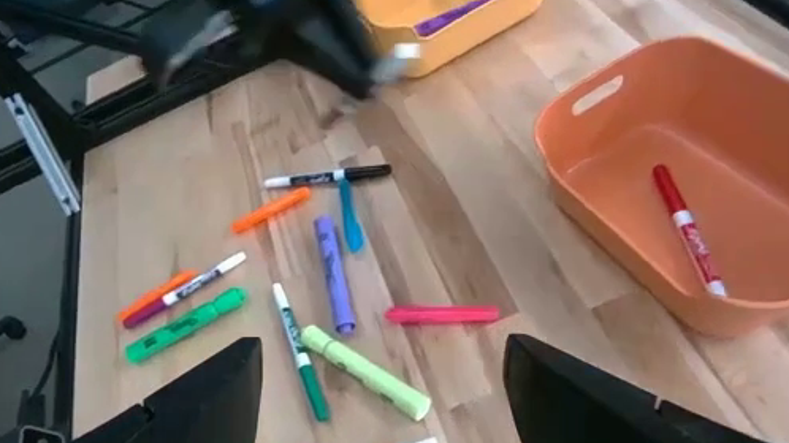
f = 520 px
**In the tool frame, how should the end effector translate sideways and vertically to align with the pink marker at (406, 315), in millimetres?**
right 40, down 122

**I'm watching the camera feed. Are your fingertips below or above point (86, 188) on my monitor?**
below

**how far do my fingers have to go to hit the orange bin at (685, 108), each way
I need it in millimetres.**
right 259, up 32, forward 325

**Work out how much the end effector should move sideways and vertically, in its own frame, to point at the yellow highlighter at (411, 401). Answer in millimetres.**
right 38, down 162

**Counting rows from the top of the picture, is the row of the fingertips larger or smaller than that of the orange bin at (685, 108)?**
larger

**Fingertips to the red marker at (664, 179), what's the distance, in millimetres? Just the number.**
385

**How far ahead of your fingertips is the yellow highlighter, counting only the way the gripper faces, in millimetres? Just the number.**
214

